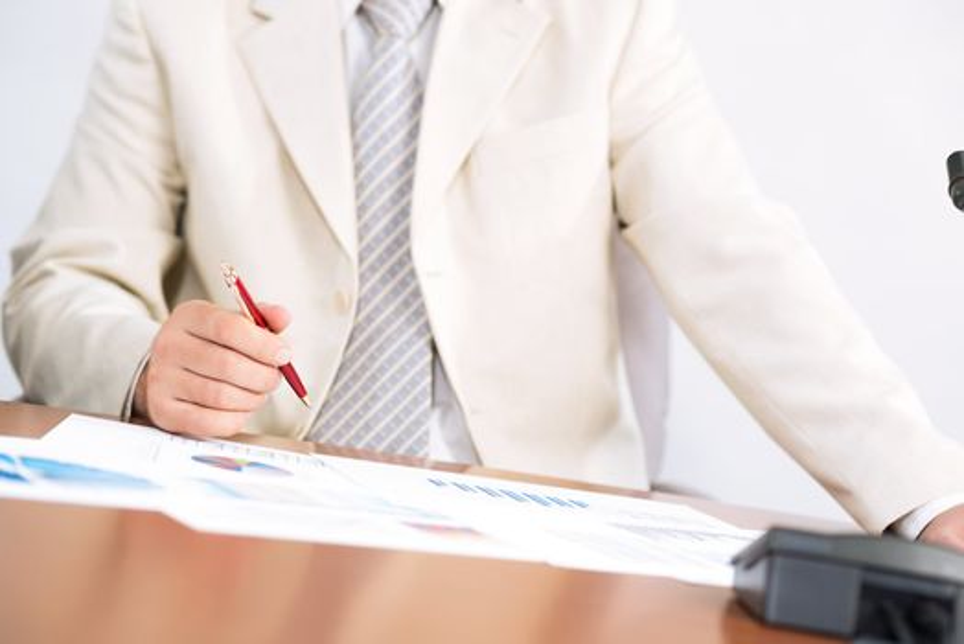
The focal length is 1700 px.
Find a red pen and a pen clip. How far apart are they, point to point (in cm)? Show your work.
Red pen: at (262, 324), depth ≈ 130.9 cm
Pen clip: at (234, 289), depth ≈ 125.4 cm
Offset in the image plane ≈ 2.9 cm
Depth offset = 130.9 - 125.4 = 5.5 cm
Straight-line distance = √(offset in the image plane² + depth offset²) = √(2.9² + 5.5²) = 6.2 cm
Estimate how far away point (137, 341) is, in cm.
146.6
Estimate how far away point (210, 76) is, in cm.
173.0
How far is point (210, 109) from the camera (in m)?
1.717
